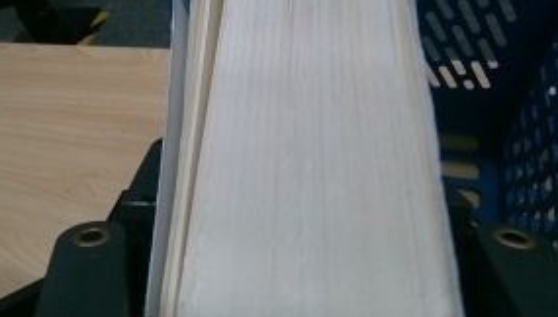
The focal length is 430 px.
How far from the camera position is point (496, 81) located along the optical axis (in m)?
0.29

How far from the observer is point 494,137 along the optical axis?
1.068ft

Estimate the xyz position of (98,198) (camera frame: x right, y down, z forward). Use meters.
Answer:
(-0.157, 0.035, 0.359)

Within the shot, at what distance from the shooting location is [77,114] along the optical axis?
419mm

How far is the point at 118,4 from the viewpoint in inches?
60.46

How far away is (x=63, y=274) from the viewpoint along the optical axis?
0.197ft

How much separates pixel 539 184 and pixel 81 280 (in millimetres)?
242

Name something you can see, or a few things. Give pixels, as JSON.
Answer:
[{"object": "thick white-paged book", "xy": [314, 145]}]

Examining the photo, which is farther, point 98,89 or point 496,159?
point 98,89

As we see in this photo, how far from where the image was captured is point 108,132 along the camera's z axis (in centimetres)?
40.1

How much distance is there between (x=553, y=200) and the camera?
0.22 m

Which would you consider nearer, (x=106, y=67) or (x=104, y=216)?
(x=104, y=216)

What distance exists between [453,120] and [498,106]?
0.03 m

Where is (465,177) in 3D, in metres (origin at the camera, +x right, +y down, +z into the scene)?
(0.134, 0.013, 0.324)

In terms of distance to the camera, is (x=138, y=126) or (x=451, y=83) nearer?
(x=451, y=83)

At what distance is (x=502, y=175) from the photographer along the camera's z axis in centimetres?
30.7

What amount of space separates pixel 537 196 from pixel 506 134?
0.08 m

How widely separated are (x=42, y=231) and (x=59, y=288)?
33.9cm
